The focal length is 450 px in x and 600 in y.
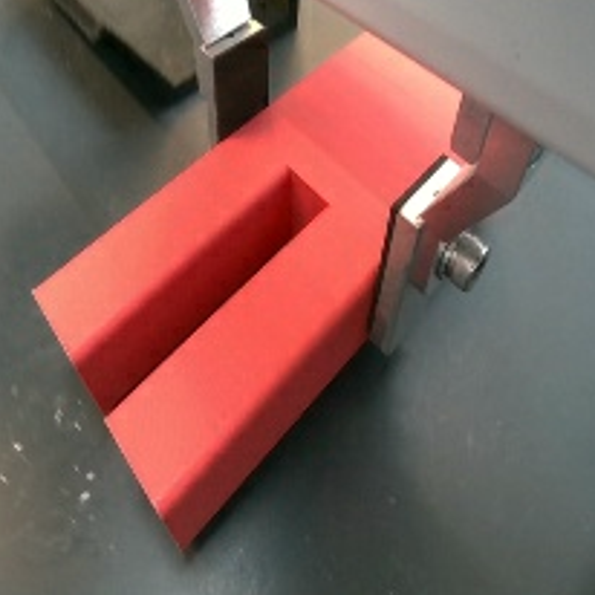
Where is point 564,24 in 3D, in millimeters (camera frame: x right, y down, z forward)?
(30, -23, 53)

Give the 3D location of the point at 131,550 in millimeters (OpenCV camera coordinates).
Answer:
(-45, 51, 117)

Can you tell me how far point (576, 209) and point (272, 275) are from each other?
0.14 metres

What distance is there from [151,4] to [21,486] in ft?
0.61

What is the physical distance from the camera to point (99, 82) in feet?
0.70

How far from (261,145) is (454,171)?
63mm

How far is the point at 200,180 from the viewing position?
13.9 cm

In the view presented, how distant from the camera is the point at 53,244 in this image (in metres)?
0.17

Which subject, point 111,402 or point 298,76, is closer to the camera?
point 111,402

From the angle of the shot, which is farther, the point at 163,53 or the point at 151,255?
the point at 163,53

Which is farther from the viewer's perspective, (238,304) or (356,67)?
(356,67)

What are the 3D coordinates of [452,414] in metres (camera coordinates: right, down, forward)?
(0.048, 0.027, 0.140)

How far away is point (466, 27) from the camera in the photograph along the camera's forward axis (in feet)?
0.20

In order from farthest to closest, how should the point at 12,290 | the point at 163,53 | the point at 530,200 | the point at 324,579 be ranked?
the point at 163,53 > the point at 530,200 > the point at 12,290 > the point at 324,579

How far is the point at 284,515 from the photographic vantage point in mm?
124

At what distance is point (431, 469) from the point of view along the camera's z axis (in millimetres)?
132

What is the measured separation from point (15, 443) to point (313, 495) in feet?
0.29

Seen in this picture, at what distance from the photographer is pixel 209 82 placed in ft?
0.47

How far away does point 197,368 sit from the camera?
0.11 meters

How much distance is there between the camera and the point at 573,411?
0.470 ft

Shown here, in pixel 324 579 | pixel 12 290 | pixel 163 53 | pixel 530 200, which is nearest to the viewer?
pixel 324 579

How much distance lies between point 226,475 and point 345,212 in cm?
6.5

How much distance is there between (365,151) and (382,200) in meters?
0.02
